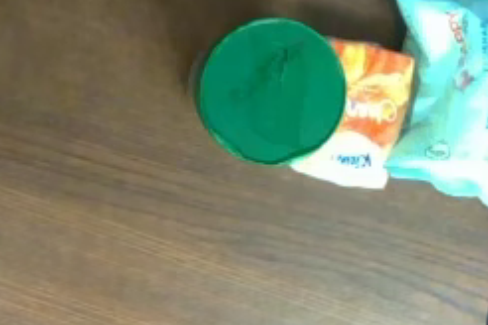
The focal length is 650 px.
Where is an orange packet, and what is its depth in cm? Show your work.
Position in the image: (346, 163)
Edge pixels: (336, 184), (378, 45)
Span in the image = √((378 - 336)² + (184 - 45)²) = 145 px
Physical span ≈ 7.8 cm
Depth = focal length × physical span / span in the image = 650 × 7.8 / 145 = 35.0 cm
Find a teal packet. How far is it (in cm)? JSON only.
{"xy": [465, 16], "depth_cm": 33.8}
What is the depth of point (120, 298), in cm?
37.0
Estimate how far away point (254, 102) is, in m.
0.283
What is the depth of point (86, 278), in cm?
36.9
